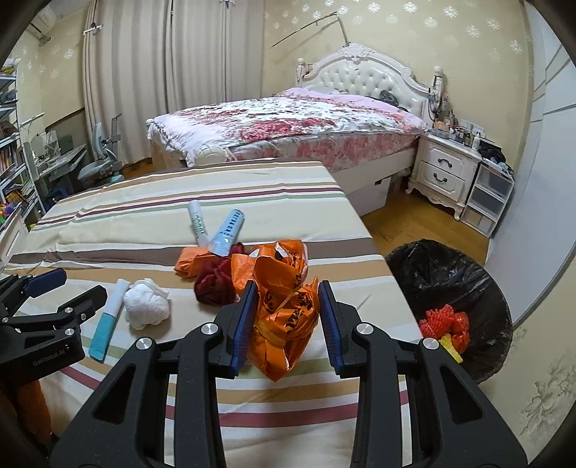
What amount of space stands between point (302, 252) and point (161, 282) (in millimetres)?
168

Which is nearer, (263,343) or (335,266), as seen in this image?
(263,343)

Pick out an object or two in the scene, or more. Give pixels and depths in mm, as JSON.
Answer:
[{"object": "orange plastic bag", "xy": [284, 299], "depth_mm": 108}]

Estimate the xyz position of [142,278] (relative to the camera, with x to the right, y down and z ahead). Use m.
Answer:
(-0.164, 0.051, 0.207)

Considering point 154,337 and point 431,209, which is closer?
point 154,337

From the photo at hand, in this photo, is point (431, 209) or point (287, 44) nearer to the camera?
point (431, 209)

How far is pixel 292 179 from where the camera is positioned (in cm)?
38.1

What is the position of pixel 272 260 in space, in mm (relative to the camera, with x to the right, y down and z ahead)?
(-8, 14, 113)

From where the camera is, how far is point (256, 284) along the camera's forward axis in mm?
113

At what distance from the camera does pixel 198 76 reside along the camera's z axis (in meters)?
2.151

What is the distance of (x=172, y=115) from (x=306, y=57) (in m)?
2.074

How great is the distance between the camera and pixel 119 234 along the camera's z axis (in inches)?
10.49

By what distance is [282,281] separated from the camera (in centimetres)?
11.2

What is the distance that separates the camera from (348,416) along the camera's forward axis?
11.2cm

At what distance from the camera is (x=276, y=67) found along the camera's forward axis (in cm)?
270.2

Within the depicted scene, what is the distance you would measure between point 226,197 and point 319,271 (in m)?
0.200

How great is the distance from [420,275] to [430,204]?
1.577m

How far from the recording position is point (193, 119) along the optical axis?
1.001m
